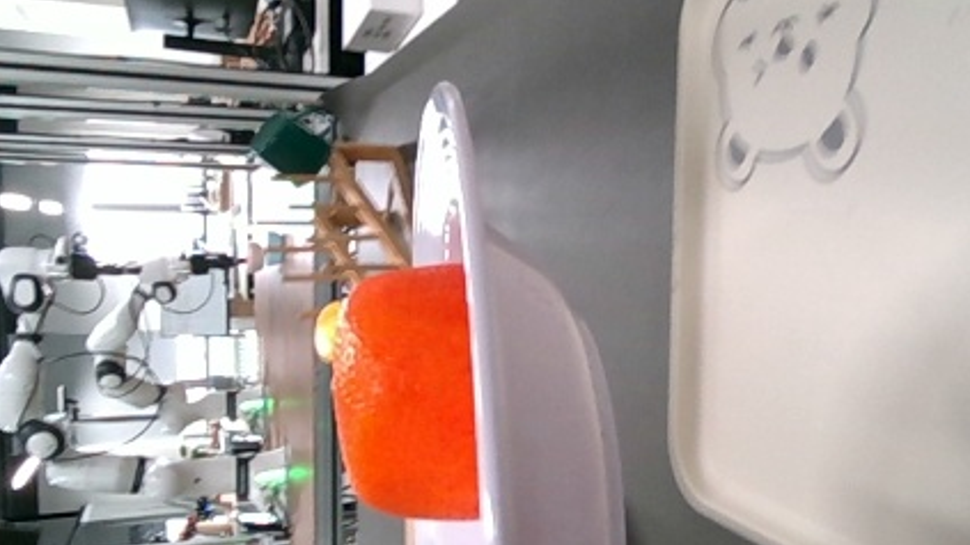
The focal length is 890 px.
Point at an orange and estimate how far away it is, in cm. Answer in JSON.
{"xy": [402, 344], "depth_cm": 19.4}
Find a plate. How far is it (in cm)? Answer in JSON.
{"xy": [544, 415], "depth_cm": 15.7}
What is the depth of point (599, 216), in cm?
55.0
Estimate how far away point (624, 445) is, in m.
0.518
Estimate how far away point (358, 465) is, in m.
0.202
